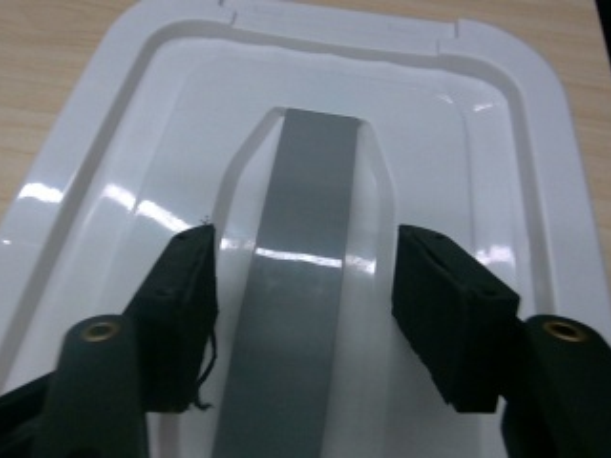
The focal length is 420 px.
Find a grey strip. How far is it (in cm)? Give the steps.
Pixel: (281, 367)
Edge pixels: (247, 281), (338, 296)
Size in the image = √((338 − 247)² + (296 − 281)²) = 92 px
True size ≈ 2.5 cm
Depth = focal length × true size / size in the image = 420 × 2.5 / 92 = 11.4 cm
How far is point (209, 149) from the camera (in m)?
0.14
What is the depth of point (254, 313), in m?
0.10
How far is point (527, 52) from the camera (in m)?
0.15
